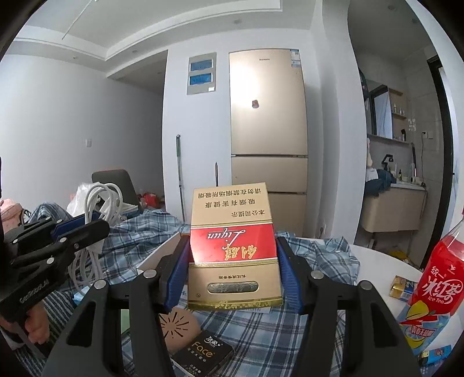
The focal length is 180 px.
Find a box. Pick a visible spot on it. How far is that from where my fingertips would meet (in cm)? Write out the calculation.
Where the fingertips would meet: pixel (232, 242), depth ≈ 12.9 cm
Box: pixel (234, 265), depth ≈ 9.9 cm
Forward = object depth - fingertip depth = 9.9 - 12.9 = -3.0 cm
Right of the fingertips ≈ 0.1 cm
Down from the fingertips ≈ 0.5 cm
Total distance = √(forward² + right² + down²) = √((-3.0)² + 0.1² + 0.5²) = 3.0 cm
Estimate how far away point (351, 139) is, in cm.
103.6
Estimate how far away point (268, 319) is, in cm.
21.8
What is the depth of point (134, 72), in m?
2.113
